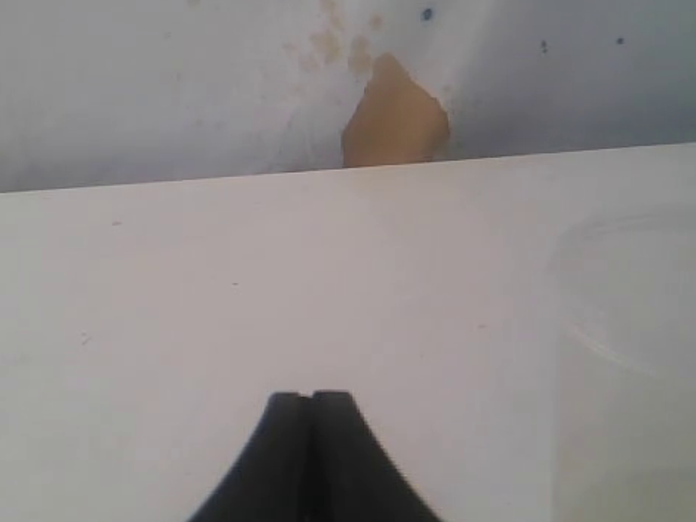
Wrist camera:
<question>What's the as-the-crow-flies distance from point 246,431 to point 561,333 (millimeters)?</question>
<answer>Looks like 202mm.</answer>
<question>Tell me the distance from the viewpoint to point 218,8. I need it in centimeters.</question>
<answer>Depth: 60.1cm.</answer>
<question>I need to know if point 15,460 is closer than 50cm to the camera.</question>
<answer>yes</answer>
